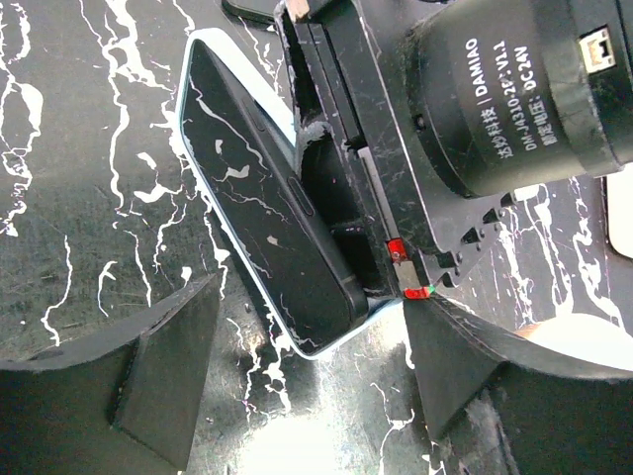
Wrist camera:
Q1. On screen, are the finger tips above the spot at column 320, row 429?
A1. Yep.

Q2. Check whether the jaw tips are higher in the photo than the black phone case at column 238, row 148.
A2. Nope.

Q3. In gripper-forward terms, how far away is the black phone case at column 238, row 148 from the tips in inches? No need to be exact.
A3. Approx. 2 inches.

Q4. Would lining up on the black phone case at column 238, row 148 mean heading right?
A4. nope

